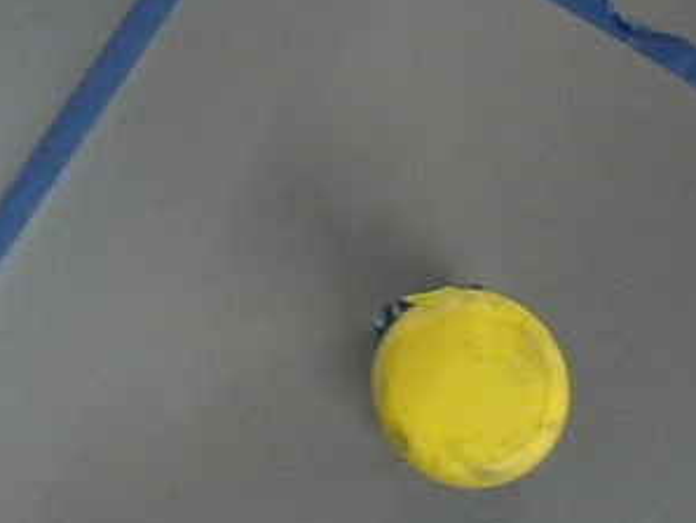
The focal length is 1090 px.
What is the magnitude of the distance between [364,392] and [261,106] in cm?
8.2

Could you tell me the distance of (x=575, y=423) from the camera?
0.955 ft

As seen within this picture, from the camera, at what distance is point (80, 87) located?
0.30 m

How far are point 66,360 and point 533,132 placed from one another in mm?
140

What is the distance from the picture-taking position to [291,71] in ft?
0.98

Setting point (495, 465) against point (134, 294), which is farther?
point (134, 294)

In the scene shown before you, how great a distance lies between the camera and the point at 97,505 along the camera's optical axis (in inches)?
11.44

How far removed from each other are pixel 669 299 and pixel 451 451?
104mm

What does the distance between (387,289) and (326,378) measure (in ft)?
0.10

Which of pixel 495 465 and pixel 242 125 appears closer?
pixel 495 465

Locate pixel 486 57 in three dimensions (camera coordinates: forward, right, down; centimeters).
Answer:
(29.7, 3.8, -5.6)

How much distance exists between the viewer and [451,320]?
0.712 feet

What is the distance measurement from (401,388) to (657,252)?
0.11m

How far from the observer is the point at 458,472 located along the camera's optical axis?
0.22 meters

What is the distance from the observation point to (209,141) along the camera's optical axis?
0.30 metres

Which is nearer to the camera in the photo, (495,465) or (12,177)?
(495,465)

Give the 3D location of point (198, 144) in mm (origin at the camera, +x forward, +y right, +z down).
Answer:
(297, -41, -32)

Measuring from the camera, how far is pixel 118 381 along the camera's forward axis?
0.960 feet

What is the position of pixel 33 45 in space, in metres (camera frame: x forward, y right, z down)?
(0.299, -0.088, -0.060)

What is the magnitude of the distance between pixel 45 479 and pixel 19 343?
3.7 cm

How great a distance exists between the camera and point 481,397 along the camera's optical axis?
21.6cm
